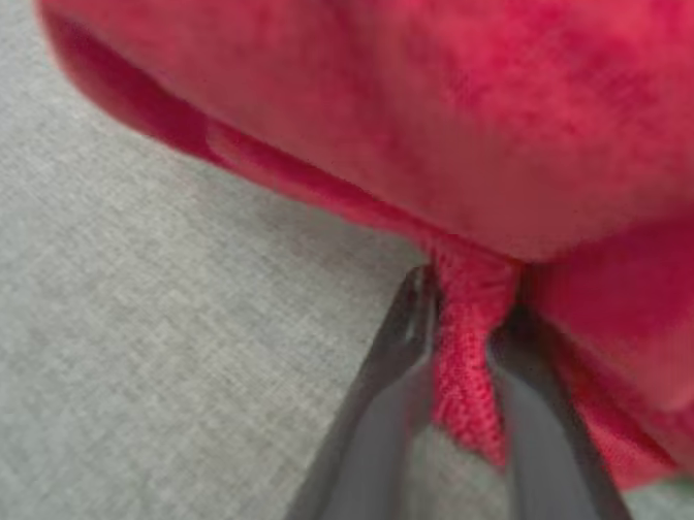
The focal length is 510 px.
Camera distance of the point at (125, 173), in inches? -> 5.3
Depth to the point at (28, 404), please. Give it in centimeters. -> 10.4
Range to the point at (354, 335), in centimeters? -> 9.6
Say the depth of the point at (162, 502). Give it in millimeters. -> 88
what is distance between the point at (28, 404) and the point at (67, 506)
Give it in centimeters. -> 2.2
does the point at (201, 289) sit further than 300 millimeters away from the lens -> No.
